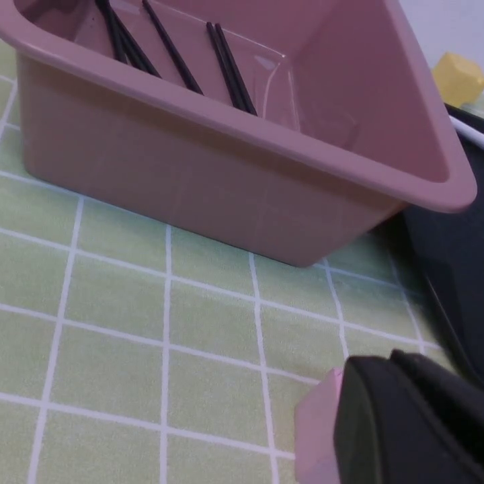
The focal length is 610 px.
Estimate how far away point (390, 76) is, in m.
0.362
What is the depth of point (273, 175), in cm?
27.1
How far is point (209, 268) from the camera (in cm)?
31.1
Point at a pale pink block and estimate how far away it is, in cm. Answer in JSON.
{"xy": [318, 405], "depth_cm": 25.3}
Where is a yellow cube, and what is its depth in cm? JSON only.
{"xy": [458, 76], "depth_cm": 54.6}
